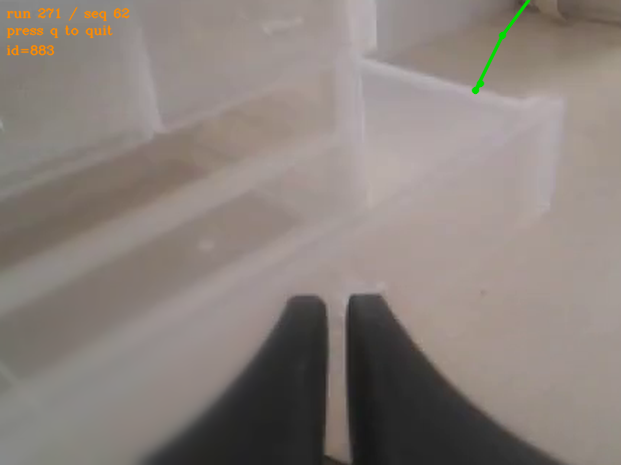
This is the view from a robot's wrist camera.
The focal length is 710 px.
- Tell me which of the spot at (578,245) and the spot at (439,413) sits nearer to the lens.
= spot at (439,413)
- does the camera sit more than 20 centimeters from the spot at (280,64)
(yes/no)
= yes
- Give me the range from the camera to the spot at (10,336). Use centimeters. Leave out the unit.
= 47.7
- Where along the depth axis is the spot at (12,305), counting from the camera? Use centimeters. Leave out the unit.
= 49.2
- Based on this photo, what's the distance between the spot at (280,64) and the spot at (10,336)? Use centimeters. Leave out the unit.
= 24.8
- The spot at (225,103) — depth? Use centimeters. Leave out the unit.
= 40.4
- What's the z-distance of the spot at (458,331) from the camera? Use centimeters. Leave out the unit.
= 43.7
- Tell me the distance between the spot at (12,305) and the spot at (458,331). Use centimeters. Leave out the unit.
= 29.4
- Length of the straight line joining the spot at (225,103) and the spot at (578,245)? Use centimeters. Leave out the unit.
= 26.7
